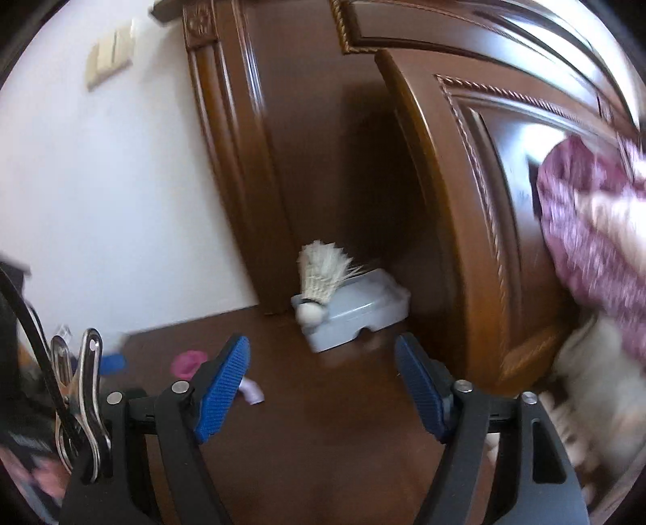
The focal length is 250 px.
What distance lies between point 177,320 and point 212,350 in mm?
113

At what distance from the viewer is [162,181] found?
27.1cm

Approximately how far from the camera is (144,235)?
0.292 meters

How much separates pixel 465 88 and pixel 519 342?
0.761 ft

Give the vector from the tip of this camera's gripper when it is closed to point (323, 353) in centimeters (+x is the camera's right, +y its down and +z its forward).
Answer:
(0.0, 5.0, 12.5)

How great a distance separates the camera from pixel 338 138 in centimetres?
28.7

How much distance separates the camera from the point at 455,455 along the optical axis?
0.042 metres

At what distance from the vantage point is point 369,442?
155mm

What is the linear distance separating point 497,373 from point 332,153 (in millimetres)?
304

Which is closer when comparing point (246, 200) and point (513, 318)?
point (513, 318)

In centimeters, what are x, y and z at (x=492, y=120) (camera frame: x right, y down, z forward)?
(15.2, -13.4, 15.3)

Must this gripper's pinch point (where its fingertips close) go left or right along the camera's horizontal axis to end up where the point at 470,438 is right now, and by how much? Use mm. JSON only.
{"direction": "right", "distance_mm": 38}

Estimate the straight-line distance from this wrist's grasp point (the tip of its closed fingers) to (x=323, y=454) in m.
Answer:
0.106

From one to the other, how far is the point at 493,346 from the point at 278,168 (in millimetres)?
302

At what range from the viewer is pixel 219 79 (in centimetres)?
22.8

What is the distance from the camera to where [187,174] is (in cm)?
28.1

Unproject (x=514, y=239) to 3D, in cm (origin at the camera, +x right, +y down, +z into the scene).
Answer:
(15.7, -2.6, 16.0)

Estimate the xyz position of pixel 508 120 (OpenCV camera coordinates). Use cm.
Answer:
(17.8, -14.3, 15.5)

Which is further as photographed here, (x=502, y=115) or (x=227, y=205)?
(x=227, y=205)

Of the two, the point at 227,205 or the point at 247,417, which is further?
the point at 227,205

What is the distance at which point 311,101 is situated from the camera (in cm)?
26.9

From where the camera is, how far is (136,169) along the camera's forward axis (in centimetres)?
24.6

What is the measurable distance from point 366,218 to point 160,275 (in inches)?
12.30

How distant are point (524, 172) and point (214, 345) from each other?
40.2 centimetres

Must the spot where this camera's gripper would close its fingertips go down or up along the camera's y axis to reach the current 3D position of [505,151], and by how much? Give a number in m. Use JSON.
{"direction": "up", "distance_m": 0.141}
